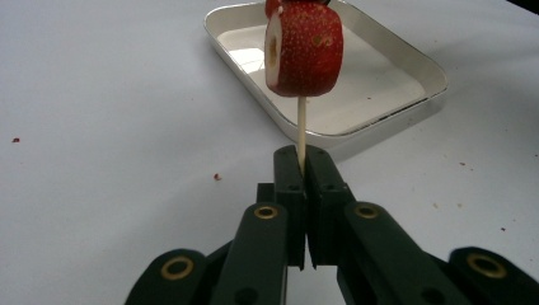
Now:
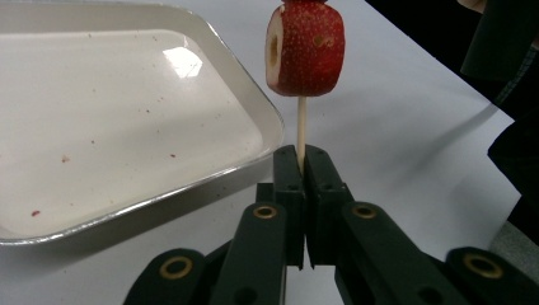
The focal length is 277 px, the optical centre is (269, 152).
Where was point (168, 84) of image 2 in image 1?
hidden
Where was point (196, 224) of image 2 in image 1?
[403, 141]
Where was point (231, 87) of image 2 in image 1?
[383, 51]
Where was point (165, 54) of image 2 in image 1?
hidden
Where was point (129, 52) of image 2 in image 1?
hidden
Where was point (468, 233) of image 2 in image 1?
out of view
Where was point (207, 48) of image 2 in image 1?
[354, 25]
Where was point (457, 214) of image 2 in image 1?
out of view
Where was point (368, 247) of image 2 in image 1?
on the gripper
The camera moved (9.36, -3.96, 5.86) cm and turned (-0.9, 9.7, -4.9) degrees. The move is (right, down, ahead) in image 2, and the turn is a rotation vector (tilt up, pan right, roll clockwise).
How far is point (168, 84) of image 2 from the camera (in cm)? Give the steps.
Match in image 1: hidden, so can't triangulate
Depth by eye ≈ 18.1 cm
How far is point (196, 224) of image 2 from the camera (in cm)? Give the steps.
Match in image 1: (403, 141)
Lens distortion: small
Without the rotation = (403, 141) rotated by (0.9, -9.7, 4.9) degrees = (350, 146)
Shift in x = 350 - 196 = 154 px
Pixels from centre = 350 - 269 = 81 px
Depth = (focal length · move right - pixels from centre · move ahead) / shift = (277 · 9.36 - 81 · 5.86) / 154 = (2592.72 - 474.66) / 154 = 2118.06 / 154 = 13.8 cm
